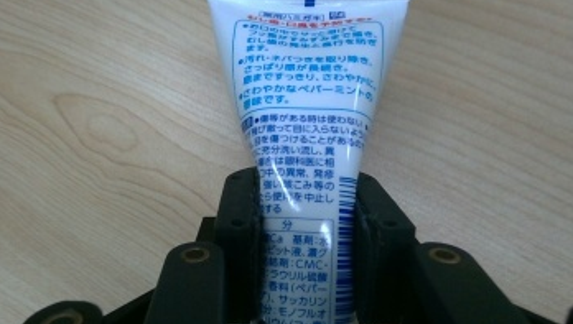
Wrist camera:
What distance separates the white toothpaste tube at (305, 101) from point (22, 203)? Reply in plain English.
The 3D distance between the white toothpaste tube at (305, 101) and point (22, 203) comes to 12.9cm.

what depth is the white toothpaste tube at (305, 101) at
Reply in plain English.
The camera sees the white toothpaste tube at (305, 101) at a depth of 9.3cm.

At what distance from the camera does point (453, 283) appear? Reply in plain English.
The depth of point (453, 283) is 6.4cm.

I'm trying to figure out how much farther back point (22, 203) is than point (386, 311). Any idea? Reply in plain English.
Point (22, 203) sits deeper in the scene than point (386, 311), by 6.3cm.

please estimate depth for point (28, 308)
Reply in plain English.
Point (28, 308) is at a depth of 13.2cm.

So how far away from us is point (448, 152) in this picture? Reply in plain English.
Seen from the camera, point (448, 152) lies at a depth of 13.7cm.

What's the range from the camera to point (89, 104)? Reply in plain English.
The distance between the lens and point (89, 104) is 14.9cm.

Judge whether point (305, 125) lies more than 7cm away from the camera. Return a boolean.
true

